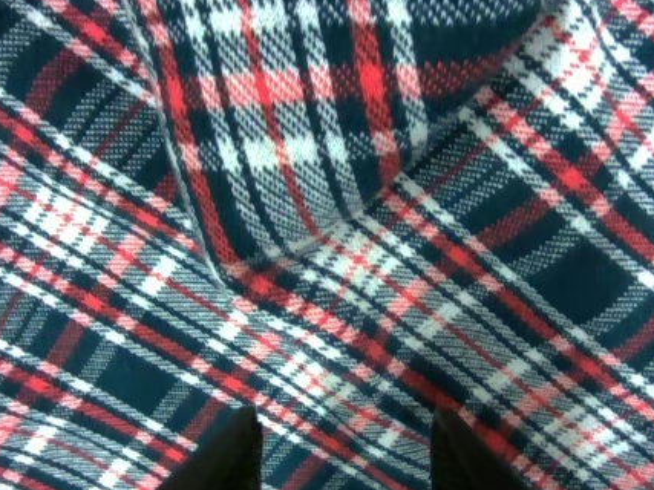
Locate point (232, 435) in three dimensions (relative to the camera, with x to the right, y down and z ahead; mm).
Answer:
(-15, 30, 79)

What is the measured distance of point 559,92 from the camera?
0.12 metres

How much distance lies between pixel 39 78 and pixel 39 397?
9.9 centimetres

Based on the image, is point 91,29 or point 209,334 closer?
point 91,29

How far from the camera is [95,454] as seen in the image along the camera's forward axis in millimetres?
168

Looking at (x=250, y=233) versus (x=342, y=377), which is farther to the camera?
(x=342, y=377)

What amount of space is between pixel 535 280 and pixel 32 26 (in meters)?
0.15

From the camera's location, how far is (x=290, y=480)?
168 millimetres

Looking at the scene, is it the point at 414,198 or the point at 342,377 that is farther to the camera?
the point at 342,377

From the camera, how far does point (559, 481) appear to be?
0.494 feet

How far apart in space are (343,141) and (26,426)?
0.490 ft

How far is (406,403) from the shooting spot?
15.4 centimetres

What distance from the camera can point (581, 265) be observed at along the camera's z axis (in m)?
0.13

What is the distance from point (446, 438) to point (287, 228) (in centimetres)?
5.3

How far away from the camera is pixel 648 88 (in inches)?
4.61

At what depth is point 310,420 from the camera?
0.522ft

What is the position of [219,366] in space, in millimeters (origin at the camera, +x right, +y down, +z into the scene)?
(-33, 38, 156)

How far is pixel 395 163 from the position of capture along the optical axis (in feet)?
0.31

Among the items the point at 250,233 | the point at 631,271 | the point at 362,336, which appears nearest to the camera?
the point at 250,233

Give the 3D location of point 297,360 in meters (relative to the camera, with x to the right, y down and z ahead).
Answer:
(-0.009, 0.036, 0.153)

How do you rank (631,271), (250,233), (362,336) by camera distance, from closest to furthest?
(250,233) < (631,271) < (362,336)

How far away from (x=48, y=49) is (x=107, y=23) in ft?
0.06

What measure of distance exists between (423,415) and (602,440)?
5.4 centimetres
